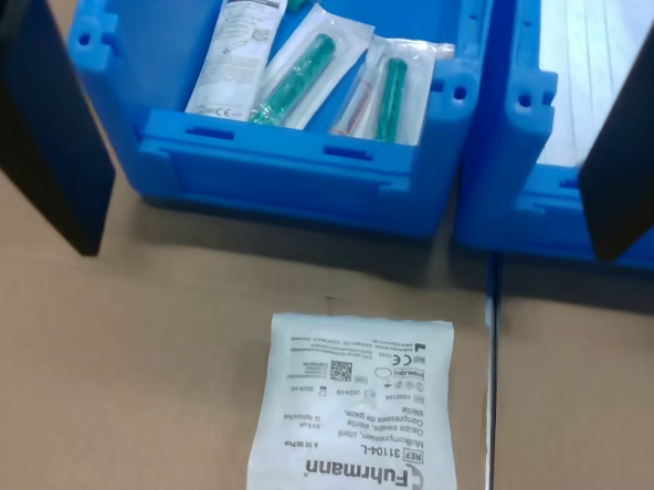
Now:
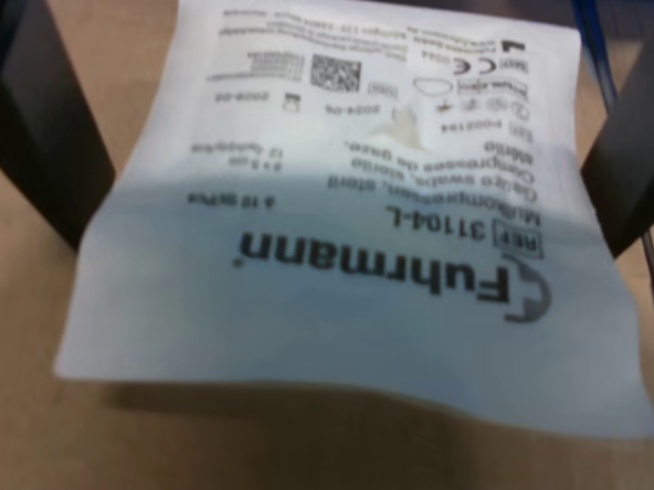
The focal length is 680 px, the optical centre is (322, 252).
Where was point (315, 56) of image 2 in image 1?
[332, 362]
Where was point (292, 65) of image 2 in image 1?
[322, 369]
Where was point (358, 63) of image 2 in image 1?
[350, 363]
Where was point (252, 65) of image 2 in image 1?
[305, 370]
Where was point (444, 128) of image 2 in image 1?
[387, 397]
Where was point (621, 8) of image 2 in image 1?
[513, 270]
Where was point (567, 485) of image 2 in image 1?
out of view
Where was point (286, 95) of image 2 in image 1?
[320, 387]
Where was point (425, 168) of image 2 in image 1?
[378, 420]
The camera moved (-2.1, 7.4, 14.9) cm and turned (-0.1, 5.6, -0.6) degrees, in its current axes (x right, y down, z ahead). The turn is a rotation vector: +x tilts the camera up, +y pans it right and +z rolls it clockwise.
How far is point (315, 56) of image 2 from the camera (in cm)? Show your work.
In image 1: (332, 362)
Lens distortion: small
Corrected for the turn = (332, 362) rotated by (0.1, -5.6, 0.6) degrees = (264, 361)
Disparity in y = 361 - 56 = 305 px
Pixels from centre = 361 - 252 = 109 px
Depth = (focal length · move down - pixels from centre · move ahead) / disparity = (680 · 7.4 - 109 · 14.9) / 305 = (5032 - 1624.1) / 305 = 3407.9 / 305 = 11.2 cm
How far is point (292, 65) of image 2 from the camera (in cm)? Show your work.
In image 1: (322, 369)
Lens distortion: small
Corrected for the turn = (322, 369) rotated by (0.1, -5.6, 0.6) degrees = (254, 368)
Disparity in y = 368 - 65 = 303 px
Pixels from centre = 368 - 252 = 116 px
Depth = (focal length · move down - pixels from centre · move ahead) / disparity = (680 · 7.4 - 116 · 14.9) / 303 = (5032 - 1728.4) / 303 = 3303.6 / 303 = 10.9 cm
